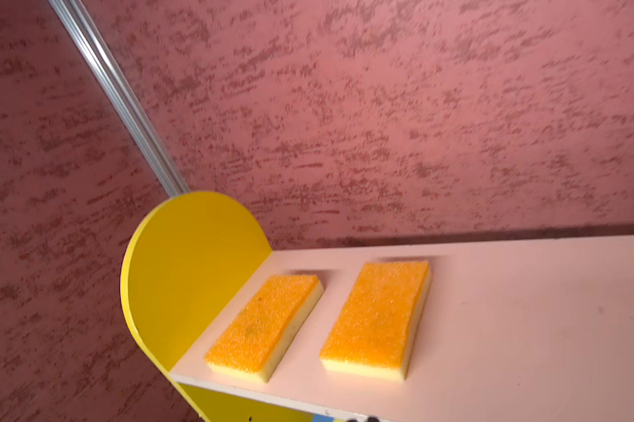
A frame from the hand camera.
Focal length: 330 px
- measured depth of the pink top board: 21.2 cm.
- depth of the yellow sponge @ (x=250, y=347): 30.2 cm.
- the yellow sponge @ (x=250, y=347) → the pink top board @ (x=630, y=359) length: 28.9 cm.
